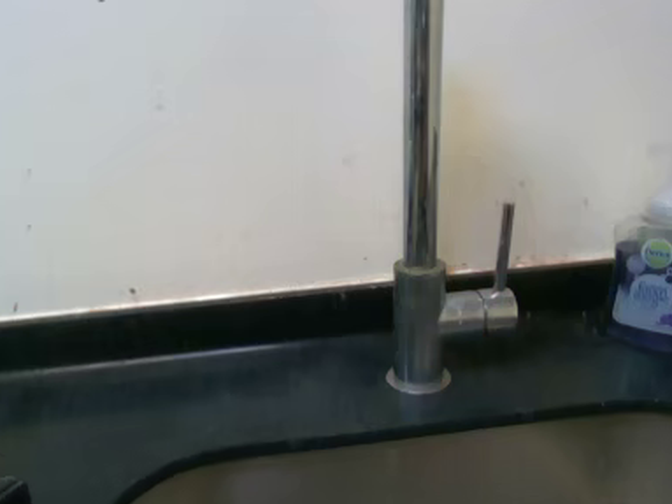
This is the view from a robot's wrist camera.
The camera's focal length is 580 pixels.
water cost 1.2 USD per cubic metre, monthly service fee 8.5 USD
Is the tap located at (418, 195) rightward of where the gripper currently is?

yes

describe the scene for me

A metal mixer tap with a side lever stands on a dark countertop, just behind a sink basin. A bottle of purple liquid is partly cut off at the right edge. The wall behind is white with small dark marks and a yellowish stain near the tap.

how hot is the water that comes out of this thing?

Can't tell from a photo.

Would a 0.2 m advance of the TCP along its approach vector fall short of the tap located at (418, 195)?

yes

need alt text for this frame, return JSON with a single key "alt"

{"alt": "Metal mixer tap on a dark counter behind a sink, with a purple soap bottle at the right edge and a marked white wall behind"}

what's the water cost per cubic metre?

1.2 USD

